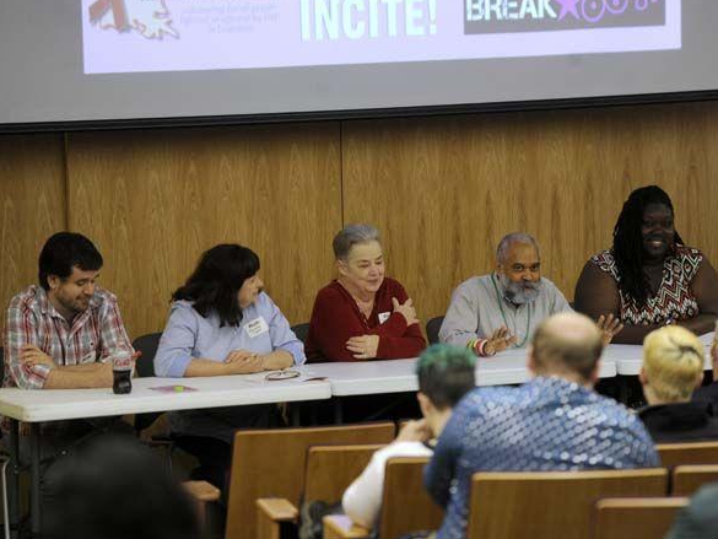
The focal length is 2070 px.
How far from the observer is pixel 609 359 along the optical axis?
29.5ft

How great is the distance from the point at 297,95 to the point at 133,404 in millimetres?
3396

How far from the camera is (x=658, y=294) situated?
32.9 ft

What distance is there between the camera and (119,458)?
95.5 inches

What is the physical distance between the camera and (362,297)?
954cm

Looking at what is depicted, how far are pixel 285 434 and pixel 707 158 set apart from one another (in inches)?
236

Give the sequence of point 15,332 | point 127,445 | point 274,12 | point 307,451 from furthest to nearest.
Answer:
point 274,12 → point 15,332 → point 307,451 → point 127,445

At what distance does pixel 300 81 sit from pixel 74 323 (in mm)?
2616

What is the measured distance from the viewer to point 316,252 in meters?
11.6

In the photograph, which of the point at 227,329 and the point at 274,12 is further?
the point at 274,12

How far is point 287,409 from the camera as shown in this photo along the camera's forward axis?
894 cm

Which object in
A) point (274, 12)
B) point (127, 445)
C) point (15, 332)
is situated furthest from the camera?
point (274, 12)

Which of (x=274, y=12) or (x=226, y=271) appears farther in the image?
(x=274, y=12)

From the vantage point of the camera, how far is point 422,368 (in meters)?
5.56

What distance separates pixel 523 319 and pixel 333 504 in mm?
3912

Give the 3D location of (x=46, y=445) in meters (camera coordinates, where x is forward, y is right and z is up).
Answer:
(8.51, -1.28, -0.72)

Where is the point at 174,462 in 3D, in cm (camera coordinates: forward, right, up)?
(1134, -101, -105)

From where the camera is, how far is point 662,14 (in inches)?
441

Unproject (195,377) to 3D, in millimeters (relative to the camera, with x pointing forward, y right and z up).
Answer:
(8784, -691, -458)

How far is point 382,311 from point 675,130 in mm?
3165

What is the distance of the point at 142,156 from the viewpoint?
37.0 feet

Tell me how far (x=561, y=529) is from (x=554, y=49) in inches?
250

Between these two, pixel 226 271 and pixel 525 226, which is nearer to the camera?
pixel 226 271
